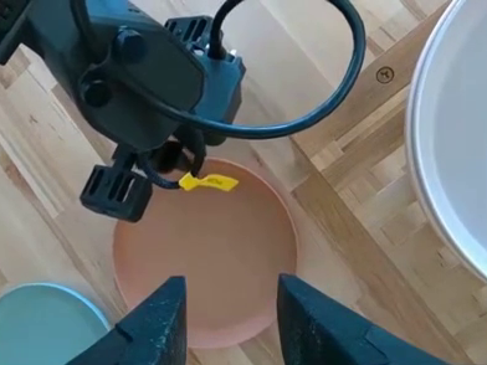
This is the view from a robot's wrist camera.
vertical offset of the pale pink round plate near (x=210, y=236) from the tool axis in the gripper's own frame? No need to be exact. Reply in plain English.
The up/down move of the end effector in its own frame that lines it up with the pale pink round plate near (x=210, y=236) is 0.10 m down.
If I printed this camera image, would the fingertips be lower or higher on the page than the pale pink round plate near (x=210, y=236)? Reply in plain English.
In the camera image, the fingertips appear lower than the pale pink round plate near (x=210, y=236).
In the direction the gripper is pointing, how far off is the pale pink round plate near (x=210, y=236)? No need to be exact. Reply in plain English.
For the fingertips to be even with the pale pink round plate near (x=210, y=236), the arm must advance 0.28 m.
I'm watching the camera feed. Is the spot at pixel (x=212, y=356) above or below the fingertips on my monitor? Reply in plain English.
The spot at pixel (x=212, y=356) appears below the fingertips in the picture.
